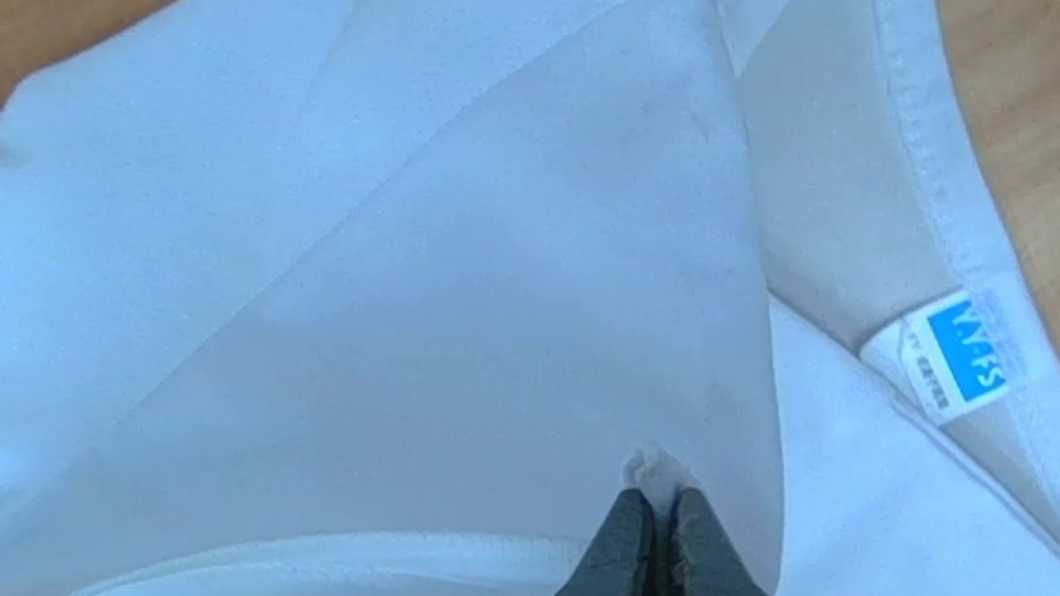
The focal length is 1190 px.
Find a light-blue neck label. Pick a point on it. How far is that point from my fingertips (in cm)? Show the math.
Where the fingertips would meet: at (670, 503), depth ≈ 14.9 cm
Light-blue neck label: at (954, 352), depth ≈ 25.3 cm
Ahead = object depth - fingertip depth = 25.3 - 14.9 = 10.4 cm
Right of the fingertips ≈ 6.0 cm
Down from the fingertips ≈ -2.0 cm
Total distance = √(ahead² + right² + down²) = √(10.4² + 6.0² + (-2.0)²) = 12.2 cm
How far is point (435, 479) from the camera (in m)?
0.26
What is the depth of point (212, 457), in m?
0.26
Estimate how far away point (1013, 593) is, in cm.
26.5
